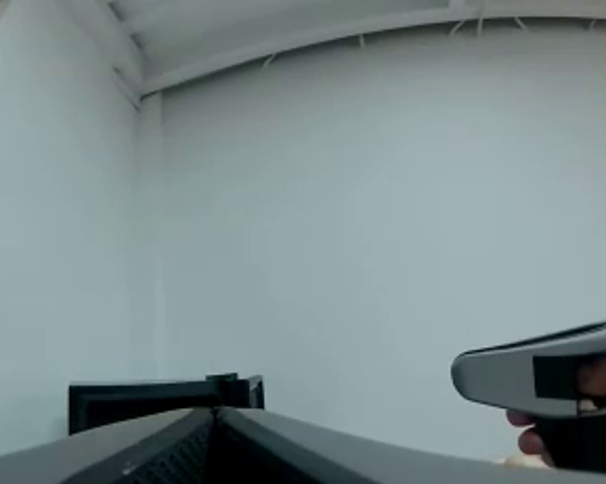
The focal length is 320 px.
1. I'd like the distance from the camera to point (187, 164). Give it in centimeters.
The estimated depth of point (187, 164) from the camera is 170.4 centimeters.
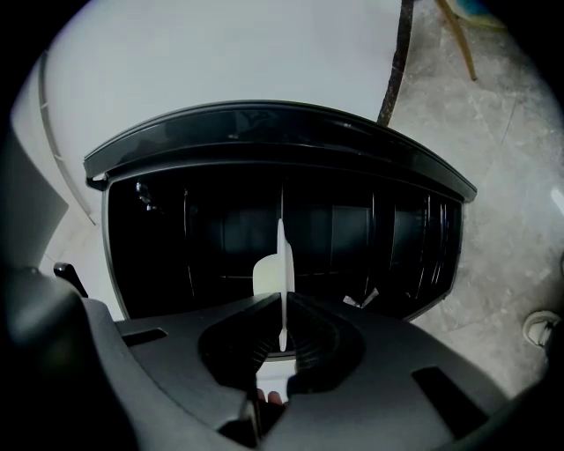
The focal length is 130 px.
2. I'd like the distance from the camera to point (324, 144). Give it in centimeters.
The estimated depth of point (324, 144) from the camera is 15.3 centimeters.
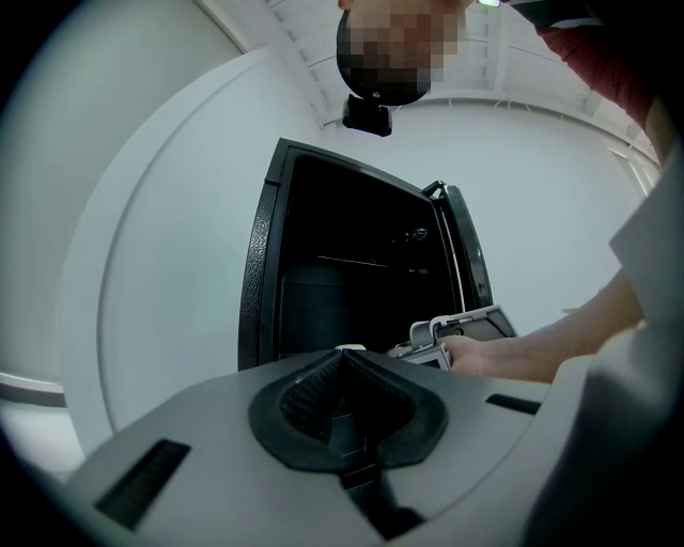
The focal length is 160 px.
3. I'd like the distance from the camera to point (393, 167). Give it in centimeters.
The estimated depth of point (393, 167) from the camera is 106.8 centimeters.
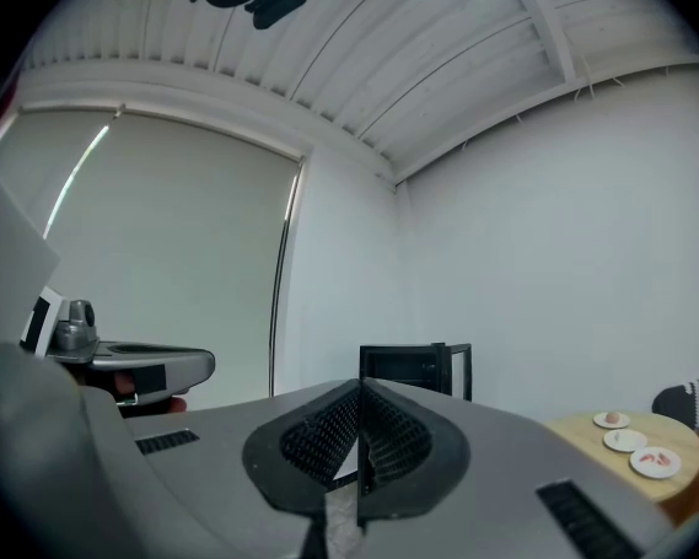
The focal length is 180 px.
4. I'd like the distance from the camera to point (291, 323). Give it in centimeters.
The estimated depth of point (291, 323) from the camera is 105.0 centimeters.
